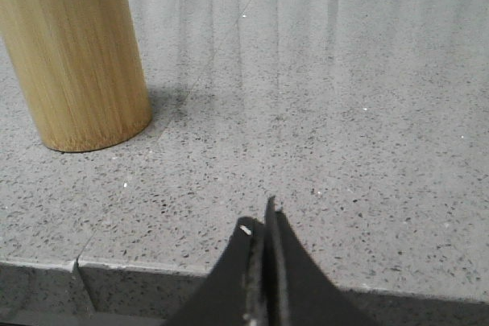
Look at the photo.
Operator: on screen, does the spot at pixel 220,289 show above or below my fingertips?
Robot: below
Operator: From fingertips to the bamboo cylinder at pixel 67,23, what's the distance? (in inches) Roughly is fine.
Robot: 7
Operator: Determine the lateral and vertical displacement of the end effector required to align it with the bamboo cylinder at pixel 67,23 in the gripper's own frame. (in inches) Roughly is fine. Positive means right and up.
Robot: [-4, 2]
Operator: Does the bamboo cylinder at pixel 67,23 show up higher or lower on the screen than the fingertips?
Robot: higher
